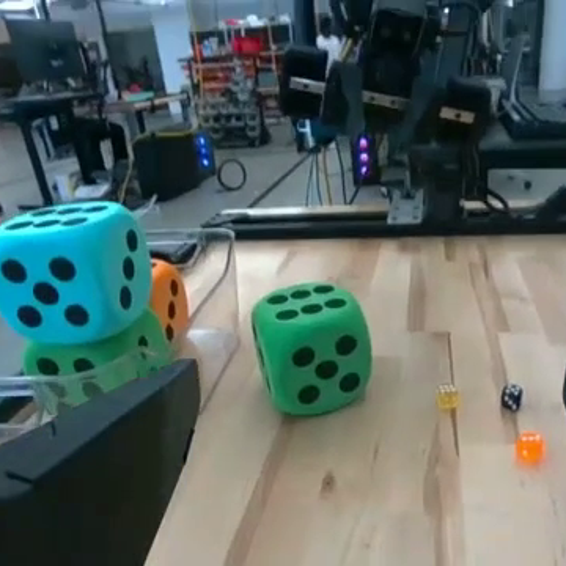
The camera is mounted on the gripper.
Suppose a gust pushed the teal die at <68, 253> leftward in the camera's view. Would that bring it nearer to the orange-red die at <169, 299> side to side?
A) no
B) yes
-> A)
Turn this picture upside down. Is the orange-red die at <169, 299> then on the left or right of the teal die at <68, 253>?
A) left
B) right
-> A)
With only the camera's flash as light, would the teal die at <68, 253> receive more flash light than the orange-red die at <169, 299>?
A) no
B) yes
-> B)
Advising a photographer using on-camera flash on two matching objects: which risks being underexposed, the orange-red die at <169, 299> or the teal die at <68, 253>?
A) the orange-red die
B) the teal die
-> A)
